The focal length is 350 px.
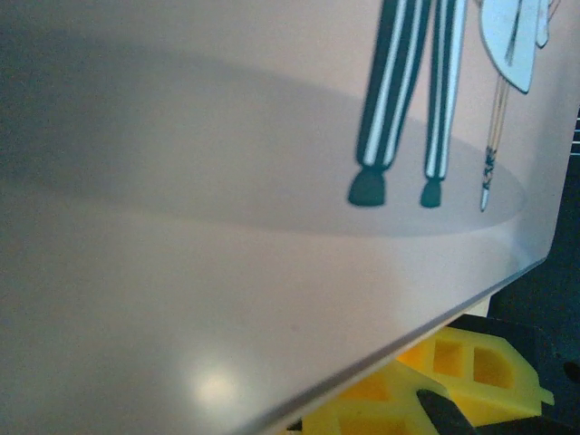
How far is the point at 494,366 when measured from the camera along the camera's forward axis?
9.9cm

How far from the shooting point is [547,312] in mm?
588

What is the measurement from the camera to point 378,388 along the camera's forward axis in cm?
6.4

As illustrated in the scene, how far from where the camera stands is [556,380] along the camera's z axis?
96 mm

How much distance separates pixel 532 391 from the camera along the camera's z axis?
9.3 centimetres

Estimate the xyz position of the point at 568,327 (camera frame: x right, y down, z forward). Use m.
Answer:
(0.455, 0.180, 0.569)

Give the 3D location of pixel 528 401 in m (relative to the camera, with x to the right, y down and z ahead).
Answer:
(0.063, 0.048, 0.091)

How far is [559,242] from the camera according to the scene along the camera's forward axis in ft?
1.896

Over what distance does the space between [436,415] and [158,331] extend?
0.048 m

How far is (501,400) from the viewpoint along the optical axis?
3.61 inches

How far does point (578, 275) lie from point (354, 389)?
2.213 feet

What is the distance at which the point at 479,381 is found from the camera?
0.100m

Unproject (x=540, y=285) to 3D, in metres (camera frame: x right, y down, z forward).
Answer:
(0.427, 0.117, 0.595)

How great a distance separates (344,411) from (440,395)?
1.7cm

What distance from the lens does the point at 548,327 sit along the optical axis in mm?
587
